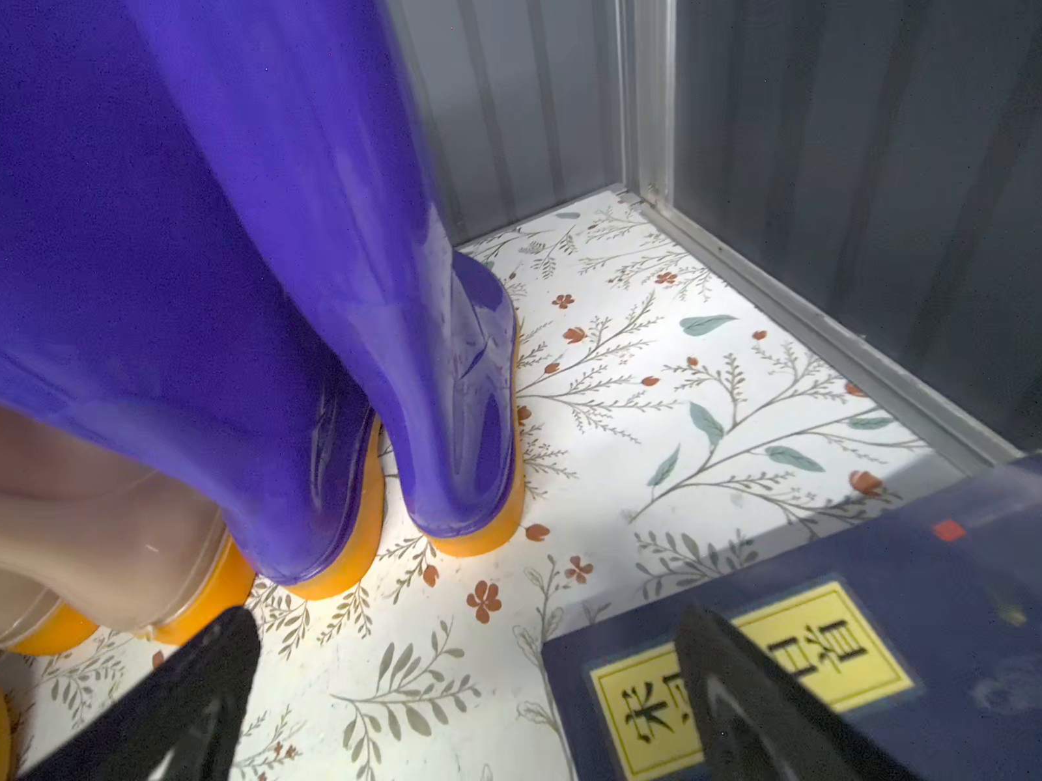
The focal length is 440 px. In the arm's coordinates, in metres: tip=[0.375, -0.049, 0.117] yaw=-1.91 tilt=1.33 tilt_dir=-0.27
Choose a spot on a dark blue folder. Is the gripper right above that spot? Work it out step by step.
Dark blue folder: at (985, 574)
Spot straight below the gripper: (550, 754)
Offset right in the image: about 0.152 m
Offset up in the image: about 0.033 m
Image right, in the arm's axes = (cos(yaw), sin(yaw)) = (cos(-1.91), sin(-1.91)) = (-0.333, -0.943)
Image up, in the arm's axes = (-sin(yaw), cos(yaw)) = (0.943, -0.333)
Move = offset right * image right + offset up * image up = 0.152 * (-0.333, -0.943) + 0.033 * (0.943, -0.333) = (-0.019, -0.154) m
New position = tip + move = (0.375, -0.049) + (-0.019, -0.154) = (0.356, -0.203) m
Length of the move = sqrt((-0.019)^2 + (-0.154)^2) = 0.155 m
Lined up (within 0.02 m)? 0.155 >= 0.02, so no
